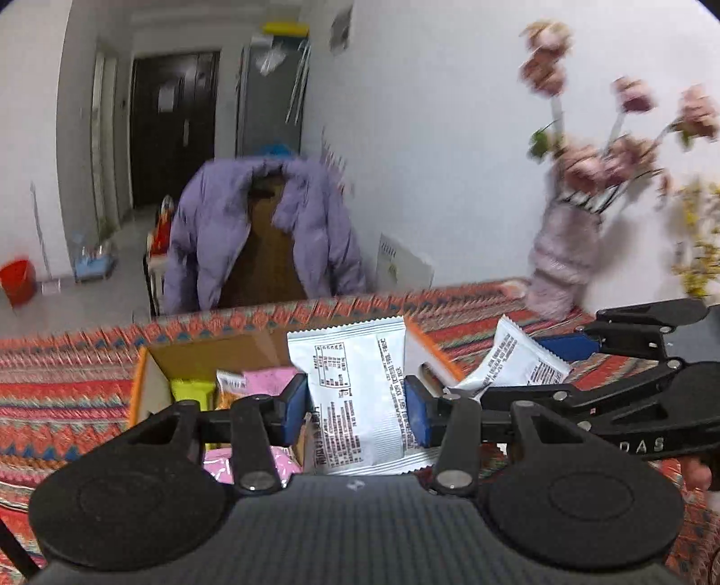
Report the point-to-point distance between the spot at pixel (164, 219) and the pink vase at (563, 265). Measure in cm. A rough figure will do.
147 cm

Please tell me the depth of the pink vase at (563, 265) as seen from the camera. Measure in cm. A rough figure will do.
55 cm

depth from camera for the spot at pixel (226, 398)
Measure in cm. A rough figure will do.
33 cm

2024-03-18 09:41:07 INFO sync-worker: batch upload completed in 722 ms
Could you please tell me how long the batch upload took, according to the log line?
722 ms

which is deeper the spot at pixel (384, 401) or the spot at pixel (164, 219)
the spot at pixel (164, 219)

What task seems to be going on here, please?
Moving packets into or out of a box

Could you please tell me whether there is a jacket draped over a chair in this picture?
Yes, a jacket is draped over the back of a chair.

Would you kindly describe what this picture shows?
A gripper holds a white printed packet above an open box of colorful packages on a patterned tablecloth, with a second gripper, a vase of flowers and a chair with a purple jacket nearby.

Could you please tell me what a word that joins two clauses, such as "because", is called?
It is called a conjunction.

